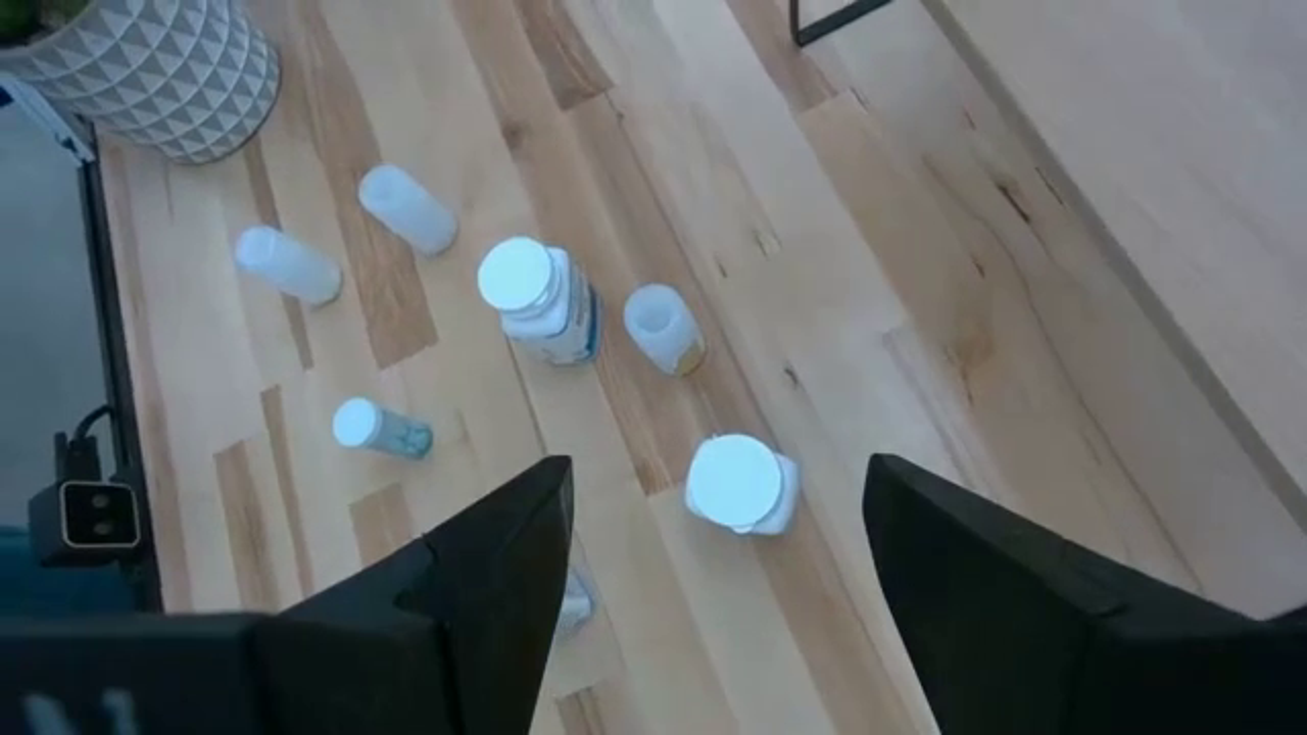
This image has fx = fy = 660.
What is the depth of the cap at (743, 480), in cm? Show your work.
True size: about 4.0 cm
Edge pixels: (687, 480), (781, 480)
Size in pixels = 781 - 687 = 94 px
Depth = focal length * true size / size in pixels = 660 * 4.0 / 94 = 28.1 cm
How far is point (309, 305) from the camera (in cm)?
45.7
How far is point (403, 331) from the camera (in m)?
0.43
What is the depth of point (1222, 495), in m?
0.31
